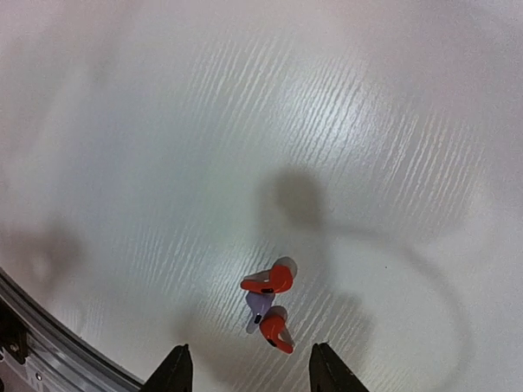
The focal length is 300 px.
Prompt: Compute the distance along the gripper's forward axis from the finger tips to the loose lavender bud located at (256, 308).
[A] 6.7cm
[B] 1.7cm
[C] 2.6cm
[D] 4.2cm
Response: A

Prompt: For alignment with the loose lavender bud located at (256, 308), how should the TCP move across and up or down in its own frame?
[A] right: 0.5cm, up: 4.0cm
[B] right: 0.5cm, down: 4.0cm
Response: B

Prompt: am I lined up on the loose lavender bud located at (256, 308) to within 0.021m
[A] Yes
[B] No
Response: B

